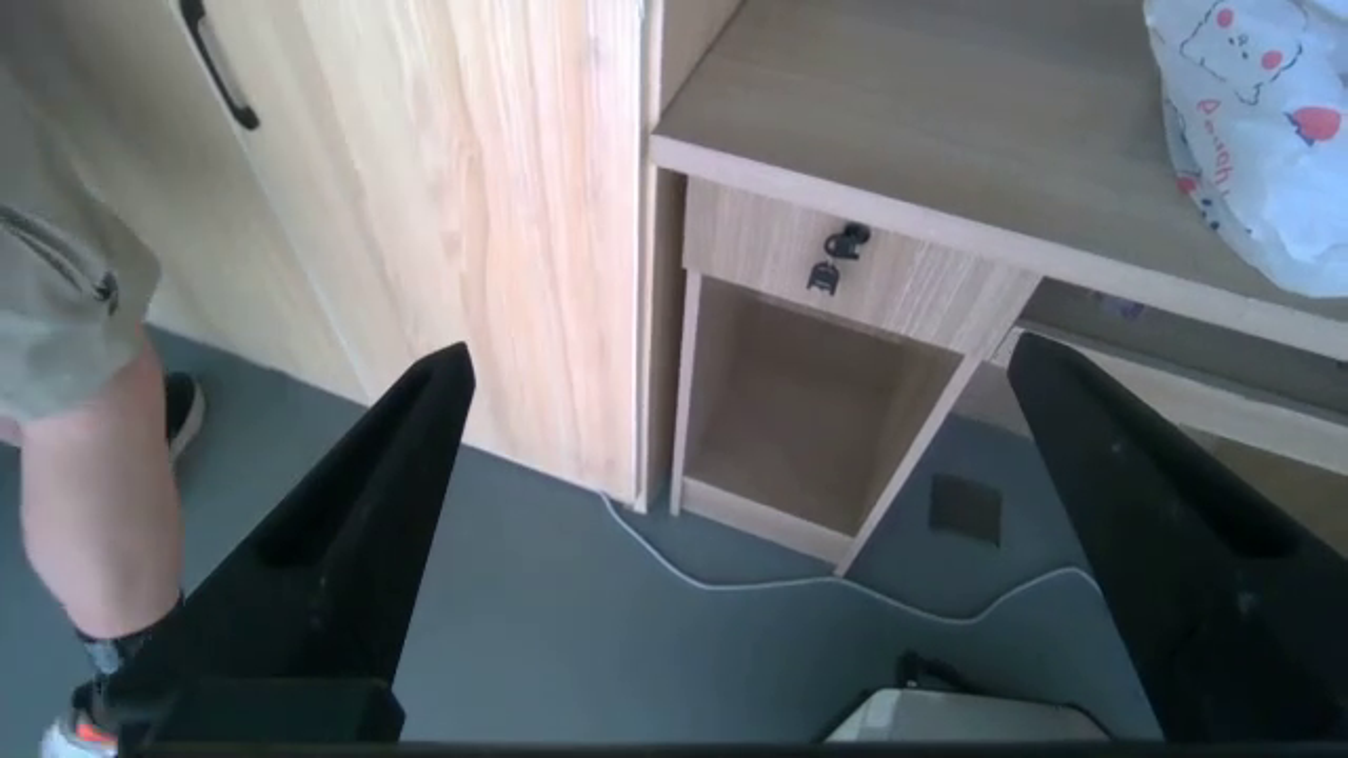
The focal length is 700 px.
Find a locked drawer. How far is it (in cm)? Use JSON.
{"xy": [858, 272], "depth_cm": 56.3}
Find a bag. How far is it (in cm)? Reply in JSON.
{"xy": [1252, 53], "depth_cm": 43.9}
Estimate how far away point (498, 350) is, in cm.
80.4
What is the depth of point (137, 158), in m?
0.765
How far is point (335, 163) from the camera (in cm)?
65.6
